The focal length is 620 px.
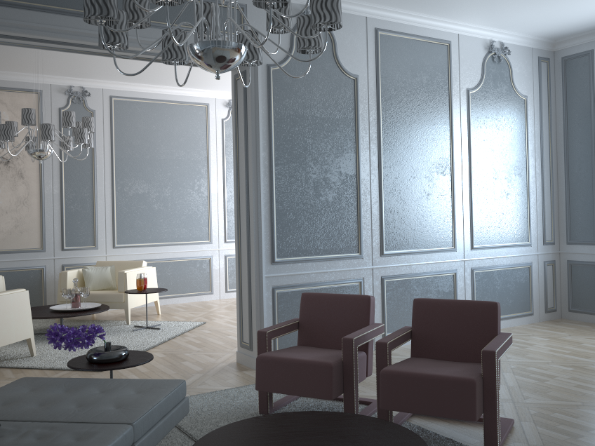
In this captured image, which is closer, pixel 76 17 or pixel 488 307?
pixel 488 307

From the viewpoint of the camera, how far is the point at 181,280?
26.1 feet

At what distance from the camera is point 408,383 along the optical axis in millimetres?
2851

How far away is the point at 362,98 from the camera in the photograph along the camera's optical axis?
16.1 feet

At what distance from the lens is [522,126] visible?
591cm

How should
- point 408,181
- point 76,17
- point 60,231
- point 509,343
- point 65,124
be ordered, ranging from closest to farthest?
point 509,343
point 76,17
point 408,181
point 65,124
point 60,231

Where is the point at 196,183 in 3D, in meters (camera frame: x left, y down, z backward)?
(1.31, -0.51, -8.06)

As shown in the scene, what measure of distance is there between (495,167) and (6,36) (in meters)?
4.14

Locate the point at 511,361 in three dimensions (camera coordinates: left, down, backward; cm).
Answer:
(-154, 100, -450)

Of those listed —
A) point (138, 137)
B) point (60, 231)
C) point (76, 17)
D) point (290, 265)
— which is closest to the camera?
point (76, 17)

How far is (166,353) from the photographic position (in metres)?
5.03

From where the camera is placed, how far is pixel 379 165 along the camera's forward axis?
196 inches

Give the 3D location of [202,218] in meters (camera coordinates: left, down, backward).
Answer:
(1.24, -0.06, -8.10)

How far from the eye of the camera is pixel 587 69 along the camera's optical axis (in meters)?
5.87

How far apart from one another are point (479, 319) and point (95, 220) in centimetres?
537

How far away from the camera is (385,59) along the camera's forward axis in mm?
5028

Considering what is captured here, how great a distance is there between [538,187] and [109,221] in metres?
4.83

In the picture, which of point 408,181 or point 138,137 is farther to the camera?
point 138,137

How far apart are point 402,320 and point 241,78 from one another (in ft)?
9.91

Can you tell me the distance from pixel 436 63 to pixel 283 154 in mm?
1754

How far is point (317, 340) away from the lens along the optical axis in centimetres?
362

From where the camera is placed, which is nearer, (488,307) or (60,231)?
(488,307)

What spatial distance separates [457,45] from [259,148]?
223 centimetres
